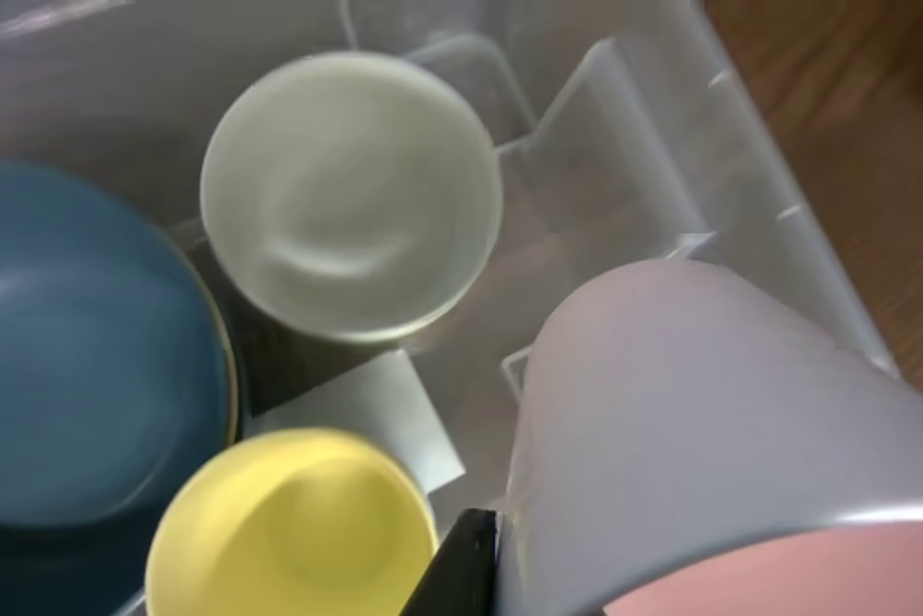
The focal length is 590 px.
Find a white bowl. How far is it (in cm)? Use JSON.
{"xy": [350, 192], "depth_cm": 28.9}
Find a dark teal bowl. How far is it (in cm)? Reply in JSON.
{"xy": [71, 401], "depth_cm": 24.7}
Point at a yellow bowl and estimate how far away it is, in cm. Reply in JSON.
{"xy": [294, 547], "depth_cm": 23.5}
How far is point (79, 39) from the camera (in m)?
0.222
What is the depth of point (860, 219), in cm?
34.7
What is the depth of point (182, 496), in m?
0.158
